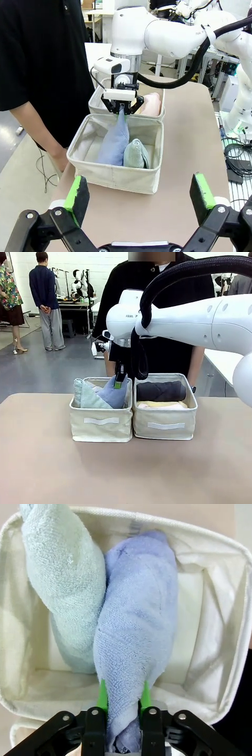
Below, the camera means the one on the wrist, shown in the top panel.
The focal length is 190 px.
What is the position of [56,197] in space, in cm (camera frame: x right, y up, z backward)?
(-22.8, -23.0, -56.2)

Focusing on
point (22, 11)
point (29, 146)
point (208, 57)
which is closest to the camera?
point (22, 11)

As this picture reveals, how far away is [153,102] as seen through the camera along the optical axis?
0.773 m

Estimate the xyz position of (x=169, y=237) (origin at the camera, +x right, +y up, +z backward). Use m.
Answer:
(0.125, -0.327, -0.479)

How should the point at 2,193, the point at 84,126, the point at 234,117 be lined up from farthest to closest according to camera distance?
1. the point at 2,193
2. the point at 234,117
3. the point at 84,126

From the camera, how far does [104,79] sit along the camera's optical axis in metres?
0.835

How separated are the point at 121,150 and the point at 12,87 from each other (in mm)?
382

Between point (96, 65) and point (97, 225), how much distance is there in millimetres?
447

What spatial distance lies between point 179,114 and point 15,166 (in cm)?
160.4

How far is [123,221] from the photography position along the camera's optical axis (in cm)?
51.7

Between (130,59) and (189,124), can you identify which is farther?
(189,124)

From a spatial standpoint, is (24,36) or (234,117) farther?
(234,117)

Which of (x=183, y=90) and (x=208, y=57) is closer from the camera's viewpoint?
(x=183, y=90)

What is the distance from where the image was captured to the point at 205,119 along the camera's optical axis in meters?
0.875

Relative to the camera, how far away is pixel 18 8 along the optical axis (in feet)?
1.316

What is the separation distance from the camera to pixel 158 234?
1.594 feet

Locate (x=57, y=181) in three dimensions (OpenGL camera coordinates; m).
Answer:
(-0.616, -0.488, -1.563)

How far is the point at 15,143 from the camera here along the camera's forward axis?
1.859 meters

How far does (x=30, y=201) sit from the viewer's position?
138.4 centimetres

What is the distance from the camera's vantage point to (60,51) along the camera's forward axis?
0.566 metres

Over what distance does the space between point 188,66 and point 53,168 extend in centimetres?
240.5

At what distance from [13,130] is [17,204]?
3.237ft

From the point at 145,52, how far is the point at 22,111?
12.152ft
